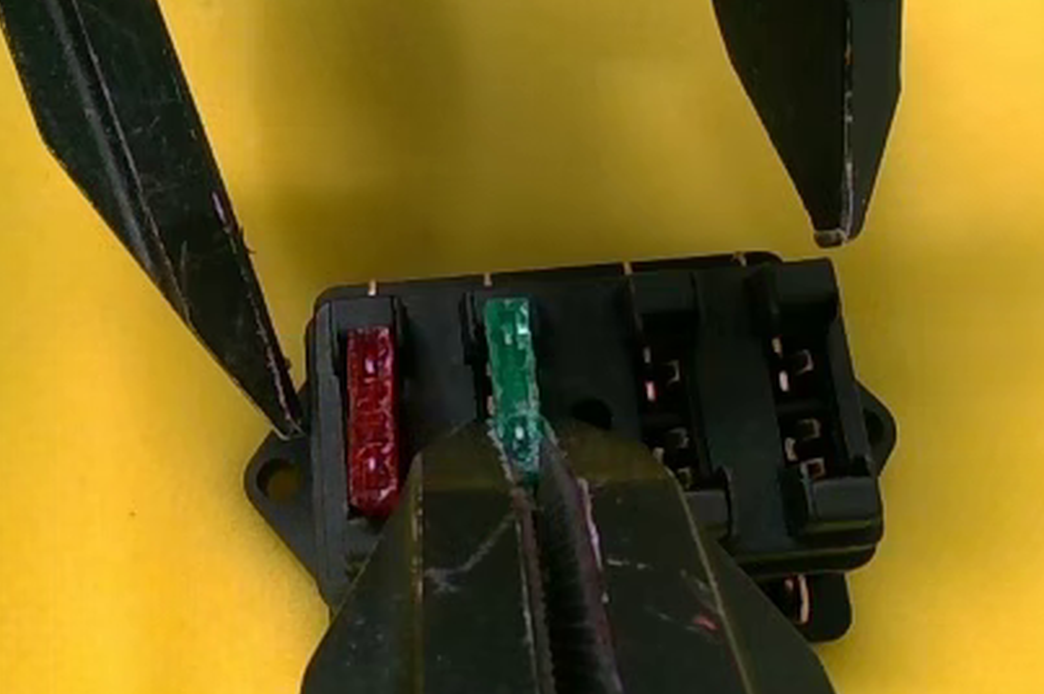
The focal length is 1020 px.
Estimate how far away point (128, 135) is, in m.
0.11
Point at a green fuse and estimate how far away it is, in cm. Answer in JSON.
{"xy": [519, 428], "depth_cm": 9.6}
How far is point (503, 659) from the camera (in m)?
0.06
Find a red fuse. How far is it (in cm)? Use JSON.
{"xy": [369, 348], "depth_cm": 12.0}
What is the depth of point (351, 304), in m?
0.12
